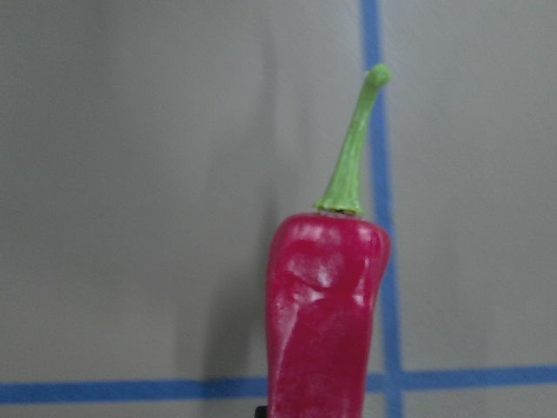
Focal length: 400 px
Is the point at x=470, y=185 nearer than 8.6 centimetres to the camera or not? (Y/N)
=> N
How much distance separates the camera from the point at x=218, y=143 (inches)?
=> 7.9 inches
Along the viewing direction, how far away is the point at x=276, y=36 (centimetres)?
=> 20.3 centimetres
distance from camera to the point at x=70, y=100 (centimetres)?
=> 19.4 centimetres
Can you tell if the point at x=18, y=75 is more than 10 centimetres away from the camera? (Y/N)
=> Y
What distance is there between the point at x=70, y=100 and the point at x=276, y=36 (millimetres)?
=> 105 millimetres
